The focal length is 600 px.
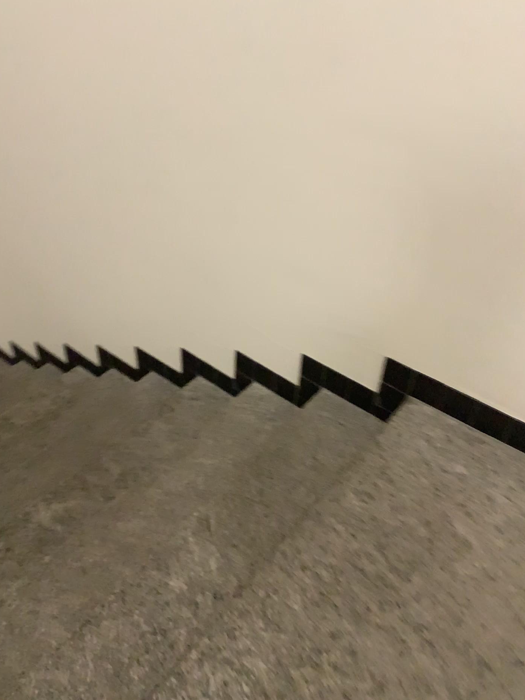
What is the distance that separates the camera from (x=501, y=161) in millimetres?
1318

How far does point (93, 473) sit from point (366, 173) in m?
1.39

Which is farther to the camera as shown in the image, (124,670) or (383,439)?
(383,439)

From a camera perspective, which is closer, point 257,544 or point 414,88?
point 414,88

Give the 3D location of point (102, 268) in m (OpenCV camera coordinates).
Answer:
(-0.69, -0.35, 2.57)

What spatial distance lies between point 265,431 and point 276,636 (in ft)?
2.80

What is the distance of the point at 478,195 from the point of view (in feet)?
4.56

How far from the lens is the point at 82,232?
2.52 metres

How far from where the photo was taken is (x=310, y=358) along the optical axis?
6.69 ft

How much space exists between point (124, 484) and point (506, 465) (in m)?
1.19

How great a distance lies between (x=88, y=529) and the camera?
182 centimetres

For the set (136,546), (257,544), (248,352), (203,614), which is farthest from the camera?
(248,352)

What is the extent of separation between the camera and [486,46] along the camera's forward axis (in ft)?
4.01

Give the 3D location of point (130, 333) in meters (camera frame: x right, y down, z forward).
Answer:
(-0.60, -0.08, 2.70)

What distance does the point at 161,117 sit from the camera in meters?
1.90

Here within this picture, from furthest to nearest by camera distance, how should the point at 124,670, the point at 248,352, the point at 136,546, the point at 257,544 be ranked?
1. the point at 248,352
2. the point at 136,546
3. the point at 257,544
4. the point at 124,670

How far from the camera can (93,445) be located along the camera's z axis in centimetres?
233

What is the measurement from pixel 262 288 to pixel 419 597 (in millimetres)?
1074

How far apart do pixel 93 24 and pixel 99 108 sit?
26 centimetres

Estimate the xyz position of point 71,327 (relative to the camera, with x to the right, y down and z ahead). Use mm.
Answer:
(-965, -113, 3026)

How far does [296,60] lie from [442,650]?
1412mm

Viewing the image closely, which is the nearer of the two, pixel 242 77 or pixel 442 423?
pixel 242 77

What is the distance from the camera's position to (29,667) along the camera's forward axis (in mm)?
1399
